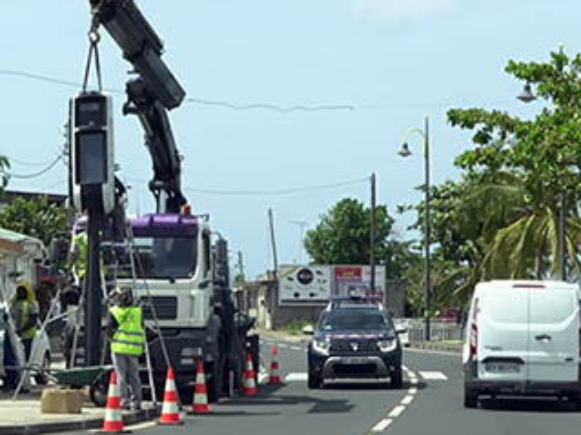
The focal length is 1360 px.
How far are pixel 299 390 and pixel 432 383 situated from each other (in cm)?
383

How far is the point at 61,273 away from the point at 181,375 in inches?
99.6

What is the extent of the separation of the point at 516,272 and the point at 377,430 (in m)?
29.0

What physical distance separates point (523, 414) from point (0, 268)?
1169 inches

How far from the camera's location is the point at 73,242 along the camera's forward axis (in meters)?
21.3

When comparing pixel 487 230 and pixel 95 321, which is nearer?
pixel 95 321

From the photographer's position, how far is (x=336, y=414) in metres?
20.0

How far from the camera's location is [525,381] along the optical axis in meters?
20.5

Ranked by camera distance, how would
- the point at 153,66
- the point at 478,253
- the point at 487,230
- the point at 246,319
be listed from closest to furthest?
the point at 153,66 < the point at 246,319 < the point at 487,230 < the point at 478,253

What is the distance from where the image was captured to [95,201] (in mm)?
19707

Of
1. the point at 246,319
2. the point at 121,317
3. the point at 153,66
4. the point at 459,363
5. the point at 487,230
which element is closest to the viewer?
the point at 121,317

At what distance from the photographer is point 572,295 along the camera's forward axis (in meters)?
21.0

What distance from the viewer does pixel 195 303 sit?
2144 cm

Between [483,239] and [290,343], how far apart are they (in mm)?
16803

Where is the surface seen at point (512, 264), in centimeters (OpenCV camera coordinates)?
(750, 160, 4547)

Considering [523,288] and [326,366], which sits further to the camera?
[326,366]

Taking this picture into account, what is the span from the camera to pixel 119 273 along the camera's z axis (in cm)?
2106

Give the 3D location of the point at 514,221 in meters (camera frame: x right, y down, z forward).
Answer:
(8.64, 0.14, 51.97)

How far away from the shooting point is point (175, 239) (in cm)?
2194

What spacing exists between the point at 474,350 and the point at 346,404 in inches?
98.1

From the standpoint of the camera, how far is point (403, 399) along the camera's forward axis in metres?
23.6

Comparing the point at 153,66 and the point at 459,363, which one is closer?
the point at 153,66

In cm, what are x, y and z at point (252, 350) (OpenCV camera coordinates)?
(-74, 258, 2632)
